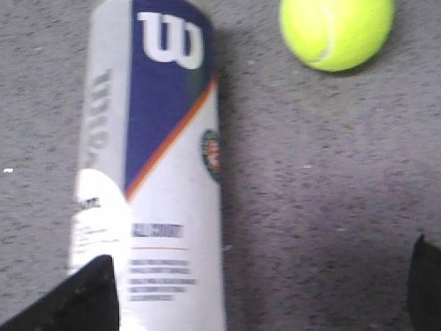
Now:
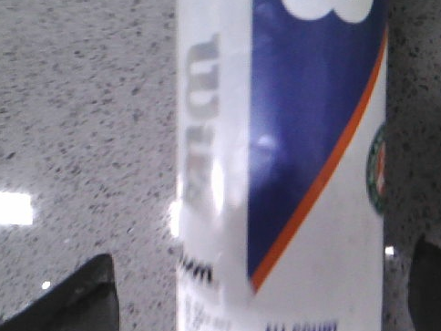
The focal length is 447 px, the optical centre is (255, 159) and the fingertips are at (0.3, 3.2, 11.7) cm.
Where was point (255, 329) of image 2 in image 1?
[126, 225]
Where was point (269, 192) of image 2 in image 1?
[137, 145]
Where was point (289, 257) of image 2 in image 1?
[150, 182]
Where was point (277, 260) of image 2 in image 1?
[142, 183]
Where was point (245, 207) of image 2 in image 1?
[123, 153]
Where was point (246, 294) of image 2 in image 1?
[122, 204]
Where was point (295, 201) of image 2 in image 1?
[154, 150]
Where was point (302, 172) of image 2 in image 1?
[157, 135]
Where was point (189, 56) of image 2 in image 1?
[92, 84]
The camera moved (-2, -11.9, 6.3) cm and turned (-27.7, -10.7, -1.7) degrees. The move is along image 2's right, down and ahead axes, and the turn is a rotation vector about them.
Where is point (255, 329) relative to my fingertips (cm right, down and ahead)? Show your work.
In image 1: (126, 225)
Lens distortion: small
Corrected for the turn = (126, 225) rotated by (27.7, 10.7, 1.7) degrees = (212, 1)
Parallax in y = 1 - 329 = -328 px
Pixels from centre = 1 - 159 = -158 px
Depth = (focal length * move down - pixels from centre * move ahead) / parallax = (447 * (-11.9) - (-158) * 6.3) / (-328) = (-5319.3 - (-995.4)) / (-328) = -4323.9 / (-328) = 13.2 cm
Right of the camera = (x - centre x) * depth / focal length = (255 - 255) * 13.2 / 447 = 0.0 cm
Down from the camera = (y - centre y) * depth / focal length = (329 - 159) * 13.2 / 447 = 5.0 cm
Offset = (right, down, depth) - fingertips = (0.0, 5.0, 13.2) - (0.3, 3.2, 11.7) = (-0.3, 1.8, 1.5) cm
Would the fingertips close on that exact spot? no
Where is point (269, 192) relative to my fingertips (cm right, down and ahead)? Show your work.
In image 1: (137, 145)
Lens distortion: small
Corrected for the turn = (137, 145) rotated by (27.7, 10.7, 1.7) degrees = (218, -93)
Parallax in y = -93 - 192 = -285 px
Pixels from centre = -93 - 159 = -252 px
Depth = (focal length * move down - pixels from centre * move ahead) / parallax = (447 * (-11.9) - (-252) * 6.3) / (-285) = (-5319.3 - (-1587.6)) / (-285) = -3731.7 / (-285) = 13.1 cm
Right of the camera = (x - centre x) * depth / focal length = (269 - 255) * 13.1 / 447 = 0.4 cm
Down from the camera = (y - centre y) * depth / focal length = (192 - 159) * 13.1 / 447 = 1.0 cm
Offset = (right, down, depth) - fingertips = (0.4, 1.0, 13.1) - (0.3, 3.2, 11.7) = (0.1, -2.2, 1.4) cm
Would the fingertips close on that exact spot? no
